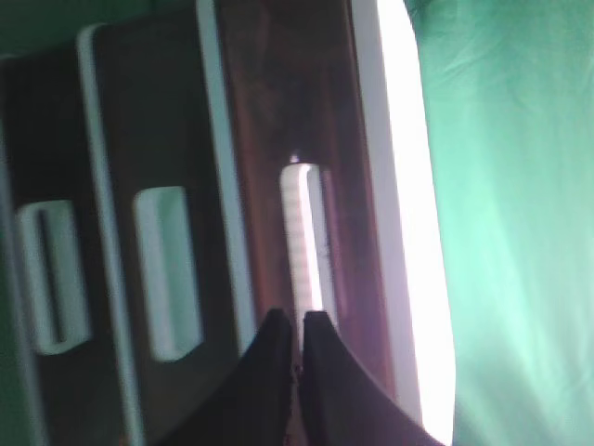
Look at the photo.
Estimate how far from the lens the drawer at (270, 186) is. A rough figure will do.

273 millimetres.

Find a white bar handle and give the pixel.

(303, 233)

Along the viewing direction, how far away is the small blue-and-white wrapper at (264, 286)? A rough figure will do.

Not in frame.

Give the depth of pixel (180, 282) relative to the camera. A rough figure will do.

281 millimetres.

